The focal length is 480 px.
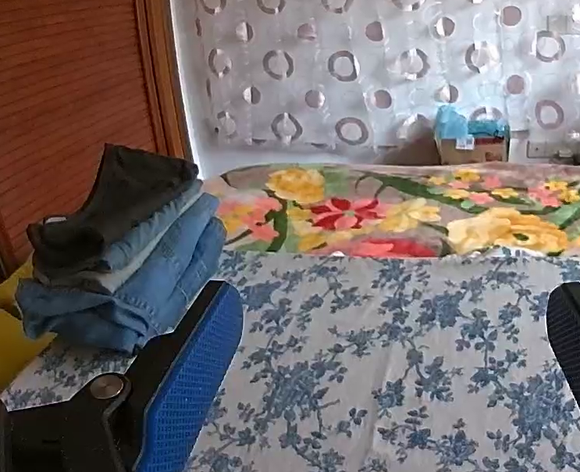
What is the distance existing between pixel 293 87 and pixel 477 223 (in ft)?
4.310

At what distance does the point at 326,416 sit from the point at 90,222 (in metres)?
0.310

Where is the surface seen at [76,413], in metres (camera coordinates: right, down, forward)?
(-0.043, 0.035, 0.085)

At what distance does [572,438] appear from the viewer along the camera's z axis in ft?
1.131

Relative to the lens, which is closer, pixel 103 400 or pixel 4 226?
pixel 103 400

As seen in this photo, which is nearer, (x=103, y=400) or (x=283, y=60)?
(x=103, y=400)

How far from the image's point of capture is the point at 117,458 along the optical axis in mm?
76

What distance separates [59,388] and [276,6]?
2.009 metres

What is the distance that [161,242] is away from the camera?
1.847ft

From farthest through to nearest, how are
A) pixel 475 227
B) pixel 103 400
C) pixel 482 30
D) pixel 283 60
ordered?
1. pixel 283 60
2. pixel 482 30
3. pixel 475 227
4. pixel 103 400

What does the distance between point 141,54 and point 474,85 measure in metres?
1.402

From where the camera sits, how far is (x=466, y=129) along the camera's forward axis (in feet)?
6.443

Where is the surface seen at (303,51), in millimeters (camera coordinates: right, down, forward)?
(42, -830, 2145)

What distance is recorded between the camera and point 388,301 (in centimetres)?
58.1

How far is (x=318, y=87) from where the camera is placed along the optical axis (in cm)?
220.3

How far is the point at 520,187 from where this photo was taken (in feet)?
4.372

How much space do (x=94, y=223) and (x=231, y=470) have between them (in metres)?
0.284

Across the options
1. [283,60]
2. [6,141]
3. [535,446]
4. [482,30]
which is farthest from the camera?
[283,60]

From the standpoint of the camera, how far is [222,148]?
2526 millimetres

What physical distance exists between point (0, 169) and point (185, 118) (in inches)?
65.43

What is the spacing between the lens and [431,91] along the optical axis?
6.711 feet

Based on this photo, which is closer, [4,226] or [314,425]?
[314,425]

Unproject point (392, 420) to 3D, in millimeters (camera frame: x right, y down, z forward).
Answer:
(85, 168, 420)
